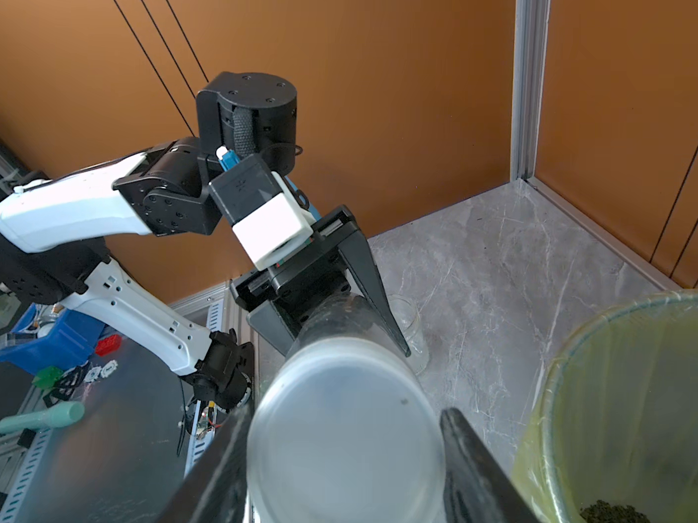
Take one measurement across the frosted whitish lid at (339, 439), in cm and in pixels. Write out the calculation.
Actual size ≈ 4.8 cm
Edges: (248, 439), (442, 439)
Apparent size = 442 - 248 = 194 px
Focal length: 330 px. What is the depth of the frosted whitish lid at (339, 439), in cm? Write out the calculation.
Depth = focal length × actual size / apparent size = 330 × 4.8 / 194 = 8.2 cm
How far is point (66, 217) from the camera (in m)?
0.332
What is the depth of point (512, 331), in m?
0.565
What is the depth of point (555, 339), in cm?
53.7
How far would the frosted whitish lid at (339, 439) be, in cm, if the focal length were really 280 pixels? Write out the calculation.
Depth = focal length × actual size / apparent size = 280 × 4.8 / 194 = 6.9 cm
